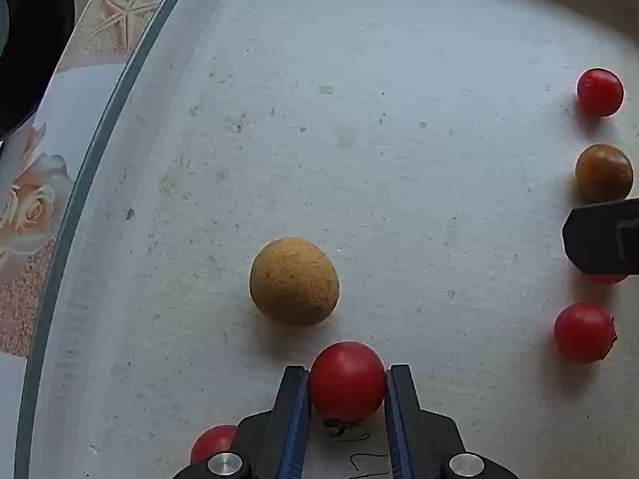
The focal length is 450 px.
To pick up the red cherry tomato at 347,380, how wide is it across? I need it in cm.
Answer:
2.1
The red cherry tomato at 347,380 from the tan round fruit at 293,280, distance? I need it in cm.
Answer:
3.0
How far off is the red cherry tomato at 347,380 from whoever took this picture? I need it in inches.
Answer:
4.5
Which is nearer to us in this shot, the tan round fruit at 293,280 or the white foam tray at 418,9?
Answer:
tan round fruit
